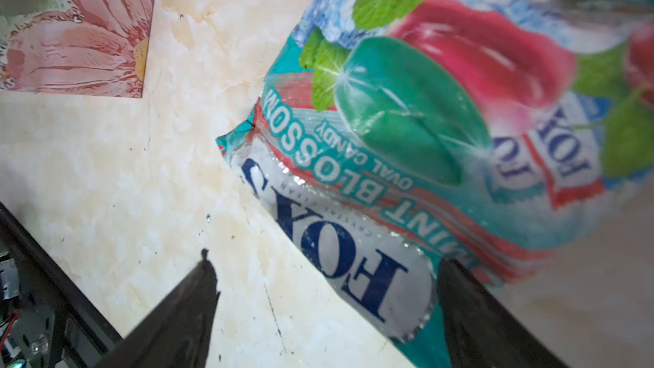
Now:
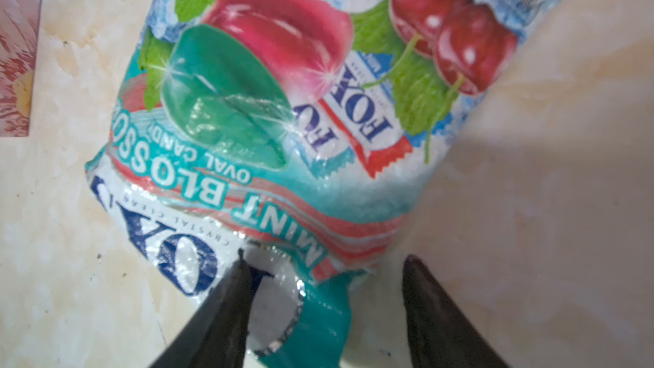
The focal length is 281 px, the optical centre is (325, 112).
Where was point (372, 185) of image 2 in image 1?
[552, 217]
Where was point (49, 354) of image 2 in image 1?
[158, 289]
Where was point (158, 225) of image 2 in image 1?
[306, 211]
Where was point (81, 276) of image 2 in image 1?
[190, 230]
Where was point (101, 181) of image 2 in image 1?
[256, 164]
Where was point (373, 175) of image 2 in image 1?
[556, 208]
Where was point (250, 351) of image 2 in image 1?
[387, 336]
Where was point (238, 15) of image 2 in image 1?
[436, 35]
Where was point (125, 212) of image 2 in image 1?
[279, 196]
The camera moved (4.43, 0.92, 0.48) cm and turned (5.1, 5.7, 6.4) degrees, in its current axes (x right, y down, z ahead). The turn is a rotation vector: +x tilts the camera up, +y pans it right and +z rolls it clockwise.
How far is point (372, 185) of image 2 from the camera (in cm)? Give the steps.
Same point in image 1: (552, 217)
Lens distortion: small, but non-square pixels can throw off triangulation
Depth ≈ 7.7 cm
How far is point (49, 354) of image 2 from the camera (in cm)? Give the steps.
Same point in image 1: (158, 289)
Lens distortion: small, but non-square pixels can throw off triangulation
Depth ≈ 16.7 cm
